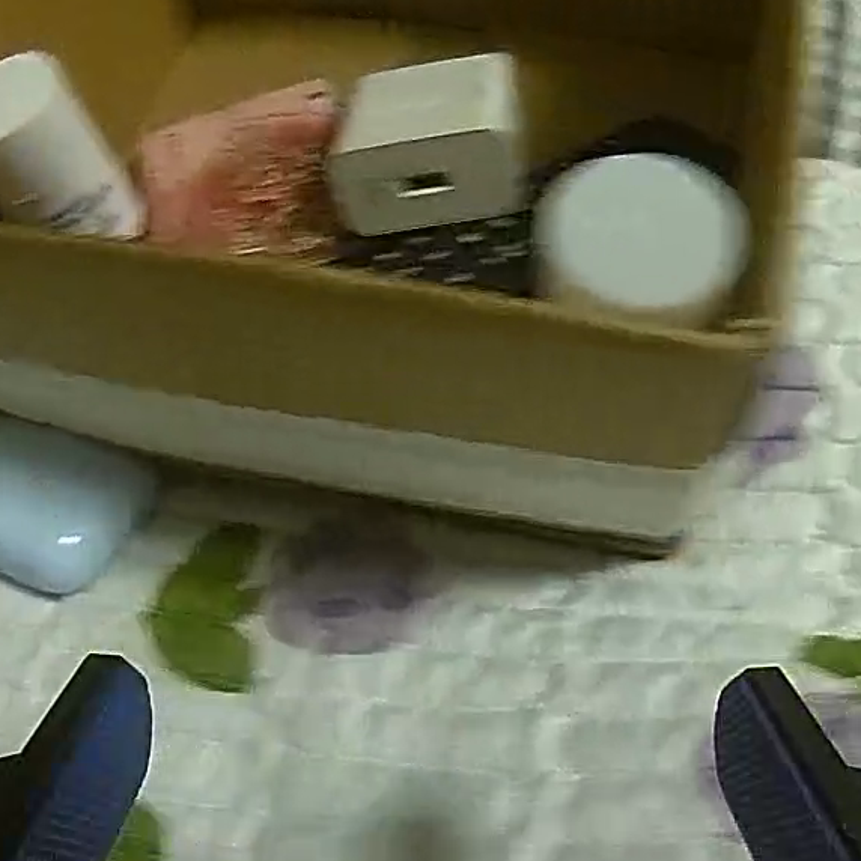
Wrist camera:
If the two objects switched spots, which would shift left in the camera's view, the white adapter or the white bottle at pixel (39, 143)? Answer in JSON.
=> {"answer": "the white adapter"}
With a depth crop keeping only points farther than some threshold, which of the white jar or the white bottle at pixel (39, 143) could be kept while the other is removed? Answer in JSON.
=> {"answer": "the white bottle"}
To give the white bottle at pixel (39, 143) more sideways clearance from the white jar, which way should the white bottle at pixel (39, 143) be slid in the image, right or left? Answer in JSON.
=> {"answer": "left"}
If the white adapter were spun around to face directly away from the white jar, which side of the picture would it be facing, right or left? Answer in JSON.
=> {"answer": "left"}
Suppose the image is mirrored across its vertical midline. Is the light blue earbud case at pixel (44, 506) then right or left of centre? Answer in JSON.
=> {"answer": "right"}
